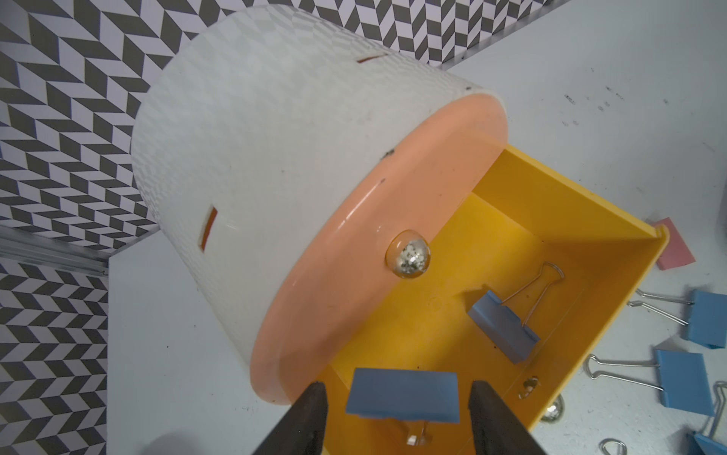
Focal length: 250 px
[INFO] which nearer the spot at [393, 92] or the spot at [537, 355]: the spot at [393, 92]
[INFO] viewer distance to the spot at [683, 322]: 26.2 centimeters
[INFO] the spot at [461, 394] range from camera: 21.0 centimeters
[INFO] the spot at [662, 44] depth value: 36.4 centimeters
